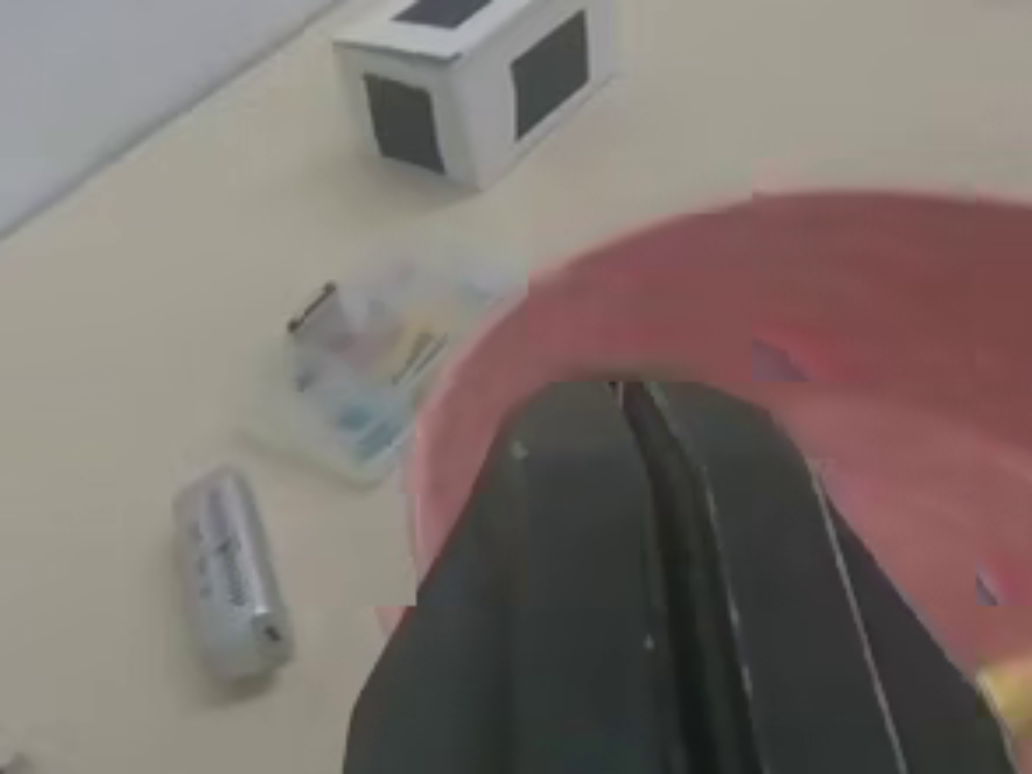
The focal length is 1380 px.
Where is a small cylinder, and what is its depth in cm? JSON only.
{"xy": [232, 576], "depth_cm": 38.4}
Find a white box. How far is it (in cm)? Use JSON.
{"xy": [484, 57], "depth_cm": 53.3}
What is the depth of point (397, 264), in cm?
54.0
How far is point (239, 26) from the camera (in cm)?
71.2
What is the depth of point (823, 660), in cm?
6.4
